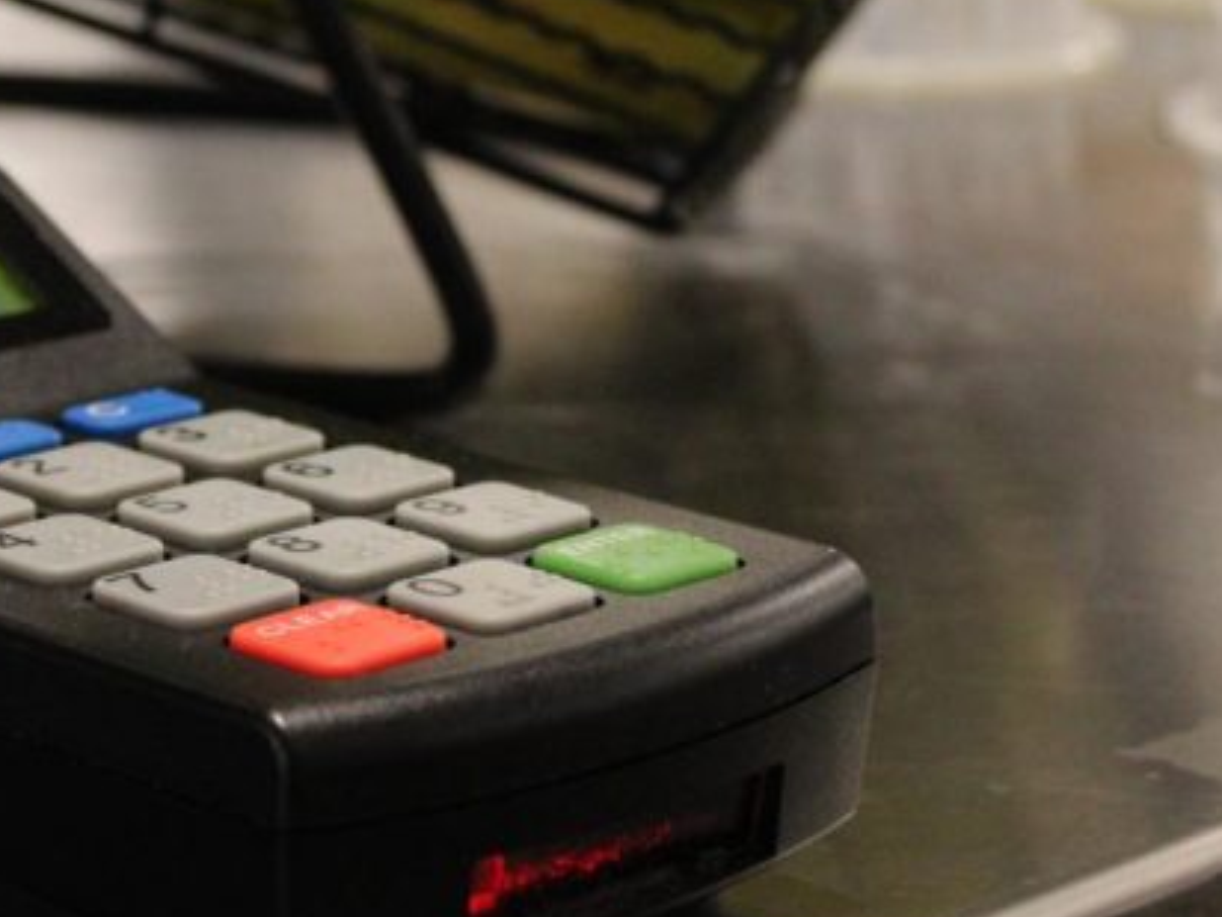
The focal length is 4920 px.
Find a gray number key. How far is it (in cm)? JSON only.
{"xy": [490, 597], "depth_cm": 50.3}
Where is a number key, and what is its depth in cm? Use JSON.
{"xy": [197, 595], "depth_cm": 50.3}
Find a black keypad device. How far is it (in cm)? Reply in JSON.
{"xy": [99, 595], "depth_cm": 50.5}
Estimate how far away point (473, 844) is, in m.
0.482
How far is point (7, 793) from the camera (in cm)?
49.8
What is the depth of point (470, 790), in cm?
48.1
